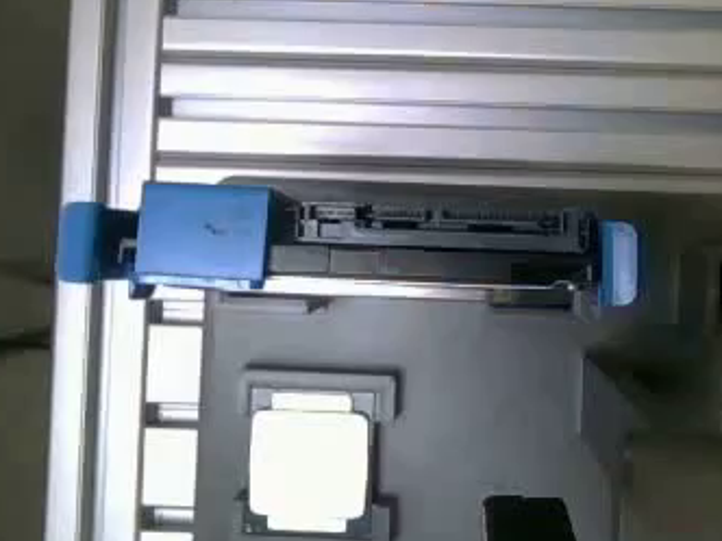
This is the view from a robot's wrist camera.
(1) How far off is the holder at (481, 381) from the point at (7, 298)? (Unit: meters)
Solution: 1.083m
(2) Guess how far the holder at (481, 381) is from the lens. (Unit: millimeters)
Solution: 326mm
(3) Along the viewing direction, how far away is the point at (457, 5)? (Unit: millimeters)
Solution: 329mm
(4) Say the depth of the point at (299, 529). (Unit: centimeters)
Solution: 32.4cm
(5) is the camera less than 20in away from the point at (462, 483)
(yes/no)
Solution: yes
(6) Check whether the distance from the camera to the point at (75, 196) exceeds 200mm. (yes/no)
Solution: yes
